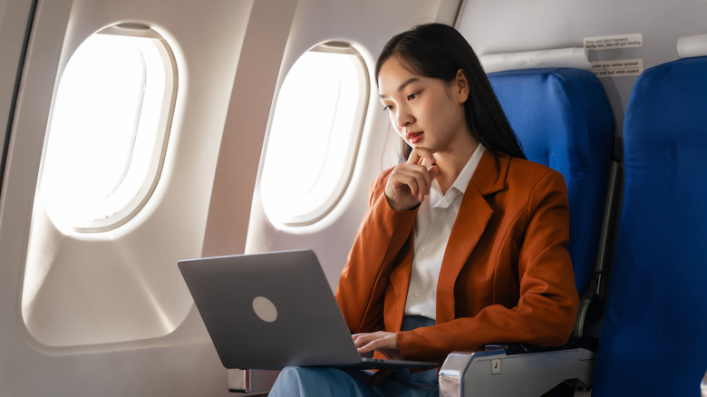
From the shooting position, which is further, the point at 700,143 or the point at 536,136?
the point at 536,136

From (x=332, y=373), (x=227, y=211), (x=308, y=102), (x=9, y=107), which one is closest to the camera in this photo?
(x=332, y=373)

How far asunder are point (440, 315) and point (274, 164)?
70.9 inches

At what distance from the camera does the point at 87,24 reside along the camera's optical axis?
2.48 m

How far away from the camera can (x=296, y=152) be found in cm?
376

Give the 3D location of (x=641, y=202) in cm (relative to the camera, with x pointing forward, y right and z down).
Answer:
(225, 85, 1)

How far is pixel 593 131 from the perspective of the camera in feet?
7.95

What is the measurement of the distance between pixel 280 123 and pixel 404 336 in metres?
1.94

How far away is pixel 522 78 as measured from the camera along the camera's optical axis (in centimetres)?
261

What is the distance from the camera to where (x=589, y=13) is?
2715mm

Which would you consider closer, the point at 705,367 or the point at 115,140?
the point at 705,367

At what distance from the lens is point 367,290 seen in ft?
7.53

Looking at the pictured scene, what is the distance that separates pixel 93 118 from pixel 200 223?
623 mm

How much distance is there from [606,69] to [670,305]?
34.7 inches

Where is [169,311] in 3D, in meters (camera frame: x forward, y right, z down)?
(2.98, -0.72, 0.44)

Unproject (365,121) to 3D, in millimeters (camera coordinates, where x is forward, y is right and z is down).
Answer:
(3529, 56, -354)

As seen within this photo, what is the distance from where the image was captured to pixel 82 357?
8.80ft

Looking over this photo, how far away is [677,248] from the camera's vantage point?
2.17 m

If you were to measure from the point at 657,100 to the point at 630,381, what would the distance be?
81cm

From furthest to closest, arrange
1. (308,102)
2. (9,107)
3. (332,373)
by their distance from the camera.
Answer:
(308,102) → (9,107) → (332,373)

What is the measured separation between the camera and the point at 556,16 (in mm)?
2840

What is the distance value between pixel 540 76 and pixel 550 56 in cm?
22

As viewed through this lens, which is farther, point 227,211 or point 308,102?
point 308,102
